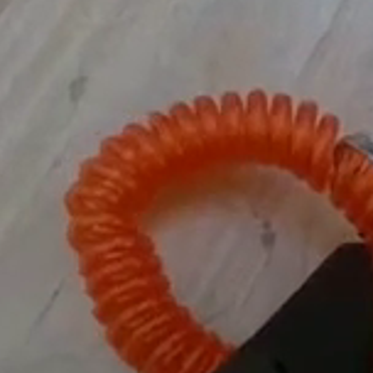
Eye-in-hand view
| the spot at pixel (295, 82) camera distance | 5 inches. |
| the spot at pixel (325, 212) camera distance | 4 inches. |
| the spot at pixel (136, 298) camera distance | 4 inches. |
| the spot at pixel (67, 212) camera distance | 4 inches. |
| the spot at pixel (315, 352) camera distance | 3 inches. |
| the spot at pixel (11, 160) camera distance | 5 inches. |
